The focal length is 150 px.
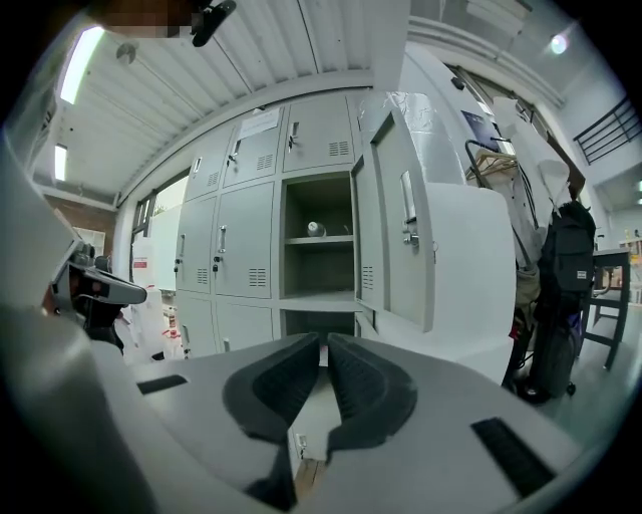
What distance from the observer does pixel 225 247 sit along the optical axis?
52.6cm

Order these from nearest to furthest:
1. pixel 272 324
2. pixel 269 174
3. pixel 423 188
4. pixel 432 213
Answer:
1. pixel 423 188
2. pixel 432 213
3. pixel 272 324
4. pixel 269 174

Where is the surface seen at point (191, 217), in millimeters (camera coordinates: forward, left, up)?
(583, 640, 197)

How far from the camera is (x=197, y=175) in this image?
0.606 meters

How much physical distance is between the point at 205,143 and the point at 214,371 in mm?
1137

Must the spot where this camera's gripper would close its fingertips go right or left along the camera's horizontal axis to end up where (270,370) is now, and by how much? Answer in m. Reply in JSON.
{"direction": "left", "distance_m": 0.017}

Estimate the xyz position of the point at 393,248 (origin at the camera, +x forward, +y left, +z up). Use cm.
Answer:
(28.3, -13.9, 1.9)

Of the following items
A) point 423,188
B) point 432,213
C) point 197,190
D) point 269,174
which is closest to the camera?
point 423,188

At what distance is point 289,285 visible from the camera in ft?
1.859

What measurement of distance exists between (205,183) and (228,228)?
1.072 ft

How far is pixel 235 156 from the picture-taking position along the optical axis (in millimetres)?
560

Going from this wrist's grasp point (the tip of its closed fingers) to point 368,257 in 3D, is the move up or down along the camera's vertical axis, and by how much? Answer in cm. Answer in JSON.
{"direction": "up", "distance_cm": 5.4}

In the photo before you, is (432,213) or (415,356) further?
(432,213)

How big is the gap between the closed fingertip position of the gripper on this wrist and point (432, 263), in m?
0.193

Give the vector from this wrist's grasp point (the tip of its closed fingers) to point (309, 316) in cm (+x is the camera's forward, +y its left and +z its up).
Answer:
(74.6, 7.5, -29.2)

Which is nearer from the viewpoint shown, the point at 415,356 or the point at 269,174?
the point at 415,356

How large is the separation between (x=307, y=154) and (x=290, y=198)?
18.2 centimetres

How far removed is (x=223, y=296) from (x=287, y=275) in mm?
270

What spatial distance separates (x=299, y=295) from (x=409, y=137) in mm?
570

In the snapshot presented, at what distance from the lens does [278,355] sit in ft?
0.234

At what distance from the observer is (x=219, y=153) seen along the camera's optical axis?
1.925 ft

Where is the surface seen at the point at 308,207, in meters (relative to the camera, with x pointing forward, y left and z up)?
(0.801, 0.081, 0.277)

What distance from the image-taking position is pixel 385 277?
29.6cm

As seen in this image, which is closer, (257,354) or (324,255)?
(257,354)

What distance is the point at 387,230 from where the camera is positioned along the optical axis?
30.1cm

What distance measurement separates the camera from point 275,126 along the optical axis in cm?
53.3

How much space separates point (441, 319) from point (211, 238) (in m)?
0.860
